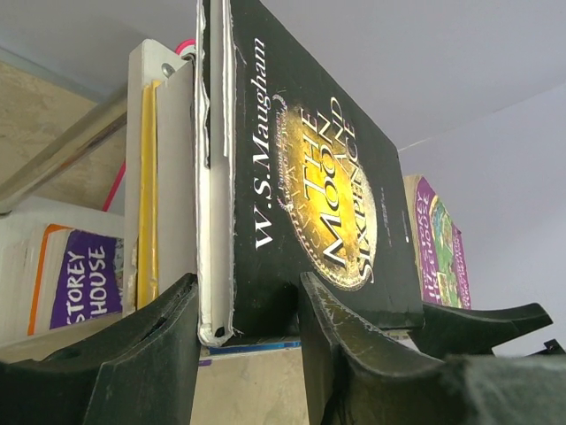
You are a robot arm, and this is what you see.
Find the distance between the spot at pixel column 535, row 174 and the camera. Use m. 0.828 m
Find the distance between the spot at pixel column 202, row 65 and the camera. Use m. 0.142 m
Find the distance between the spot at pixel column 184, row 345 and the camera. Use m. 0.105 m
Find the distance between the spot at pixel column 556, row 333 and the camera. Use m. 0.754 m
Find the distance between the spot at pixel column 363, row 232 and the camera. Use m. 0.216 m
